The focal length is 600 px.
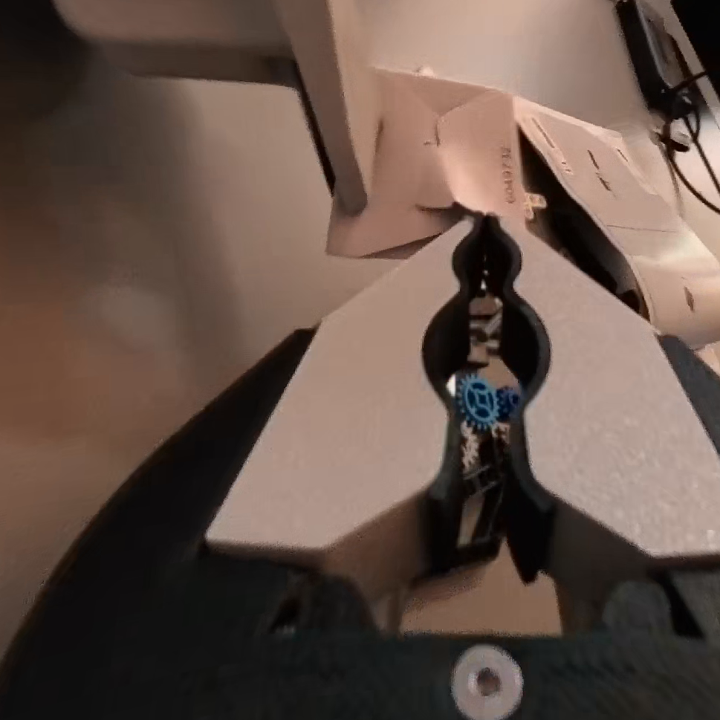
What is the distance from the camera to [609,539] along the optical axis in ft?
0.212

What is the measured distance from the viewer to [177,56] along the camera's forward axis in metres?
0.148

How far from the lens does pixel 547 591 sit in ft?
0.726

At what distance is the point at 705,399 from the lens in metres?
0.076

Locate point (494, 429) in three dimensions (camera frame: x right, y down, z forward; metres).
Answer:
(0.054, 0.026, 0.229)

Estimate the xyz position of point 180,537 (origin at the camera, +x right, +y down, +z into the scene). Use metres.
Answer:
(-0.018, 0.018, 0.074)

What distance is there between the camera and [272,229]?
0.205m

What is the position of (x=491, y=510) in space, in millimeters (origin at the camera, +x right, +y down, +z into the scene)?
(48, 51, 211)

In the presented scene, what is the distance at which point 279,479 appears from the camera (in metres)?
0.078

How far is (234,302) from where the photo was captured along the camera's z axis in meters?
0.191

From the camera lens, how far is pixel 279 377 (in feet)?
0.302

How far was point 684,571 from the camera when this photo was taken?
0.199ft
